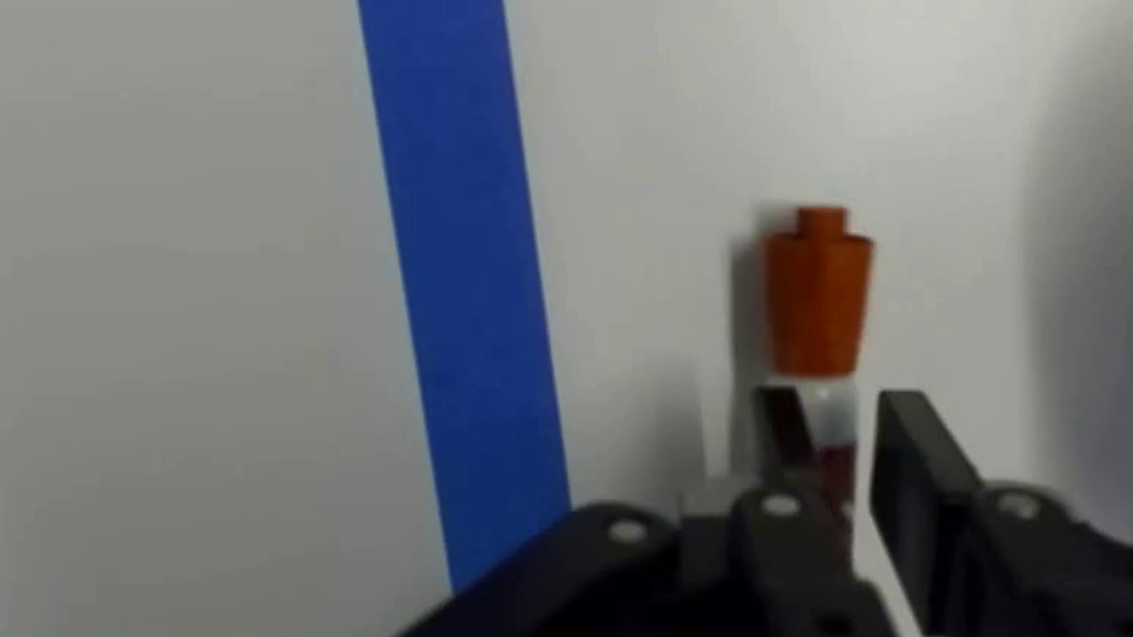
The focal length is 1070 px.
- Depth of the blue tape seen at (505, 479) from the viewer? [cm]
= 19.2
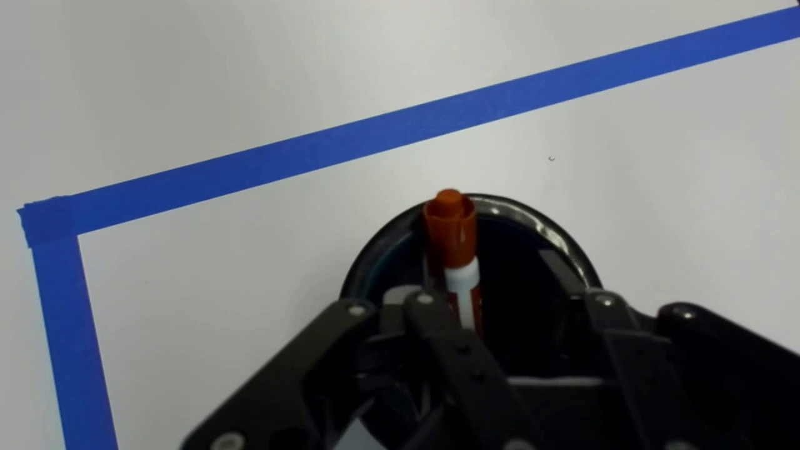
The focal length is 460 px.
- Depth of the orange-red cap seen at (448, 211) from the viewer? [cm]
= 15.5
